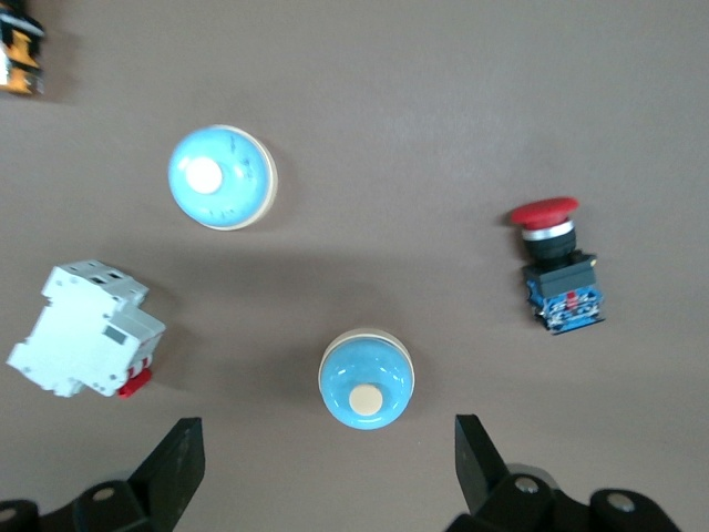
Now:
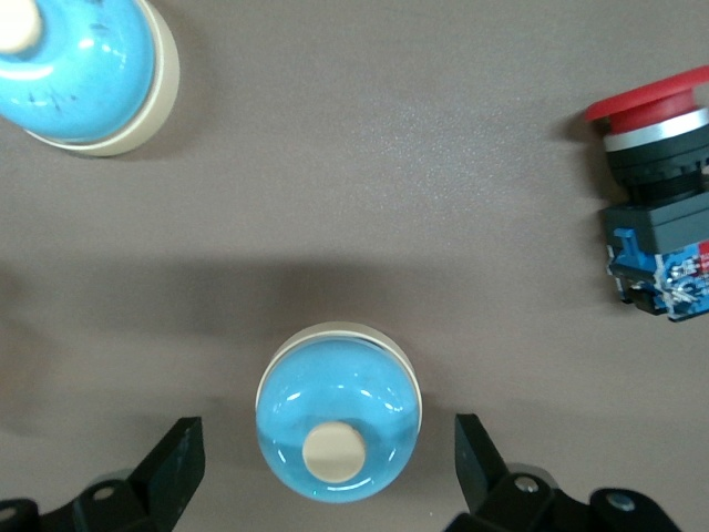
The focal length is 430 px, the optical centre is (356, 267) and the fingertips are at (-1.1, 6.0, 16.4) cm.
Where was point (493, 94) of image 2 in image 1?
[460, 198]
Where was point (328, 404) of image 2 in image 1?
[362, 374]
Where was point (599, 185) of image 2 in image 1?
[522, 253]
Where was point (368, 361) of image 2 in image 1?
[384, 352]
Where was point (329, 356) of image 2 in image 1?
[362, 349]
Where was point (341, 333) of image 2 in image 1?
[369, 335]
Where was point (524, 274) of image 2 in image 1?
[477, 302]
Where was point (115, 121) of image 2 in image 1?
[246, 216]
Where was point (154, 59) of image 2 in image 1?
[268, 182]
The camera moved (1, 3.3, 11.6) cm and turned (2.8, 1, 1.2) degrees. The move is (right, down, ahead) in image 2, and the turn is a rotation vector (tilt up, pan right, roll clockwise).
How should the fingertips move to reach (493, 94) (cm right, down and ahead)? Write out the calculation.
In image 1: (460, 198)
Lens distortion: small
Without the rotation = (460, 198) rotated by (-2.8, -1, -1.2) degrees = (450, 218)
Parallax in y = 218 - 94 = 124 px
Pixels from centre = 218 - 267 = -49 px
Depth = (focal length * move down - pixels from centre * move ahead) / parallax = (430 * 3.3 - (-49) * 11.6) / 124 = (1419 - (-568.4)) / 124 = 1987.4 / 124 = 16.0 cm
Right of the camera = (x - centre x) * depth / focal length = (493 - 356) * 16.0 / 430 = 5.1 cm
Down from the camera = (y - centre y) * depth / focal length = (94 - 267) * 16.0 / 430 = -6.4 cm
From the fingertips = (right, down, depth) - fingertips = (5.1, -6.4, 16.0) - (-1.1, 6.0, 16.4) = (6.2, -12.4, -0.4) cm
Is that point where the fingertips would close? no
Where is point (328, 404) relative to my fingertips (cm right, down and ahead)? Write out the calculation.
In image 1: (362, 374)
Lens distortion: small
Without the rotation = (362, 374) rotated by (-2.8, -1, -1.2) degrees = (357, 397)
Parallax in x = 357 - 328 = 29 px
Pixels from centre = 357 - 356 = 1 px
Depth = (focal length * move right - pixels from centre * move ahead) / parallax = (430 * 1 - 1 * 11.6) / 29 = (430 - 11.6) / 29 = 418.4 / 29 = 14.4 cm
Right of the camera = (x - centre x) * depth / focal length = (328 - 356) * 14.4 / 430 = -0.9 cm
Down from the camera = (y - centre y) * depth / focal length = (404 - 267) * 14.4 / 430 = 4.6 cm
From the fingertips = (right, down, depth) - fingertips = (-0.9, 4.6, 14.4) - (-1.1, 6.0, 16.4) = (0.2, -1.4, -2.0) cm
Is that point where the fingertips would close? maybe
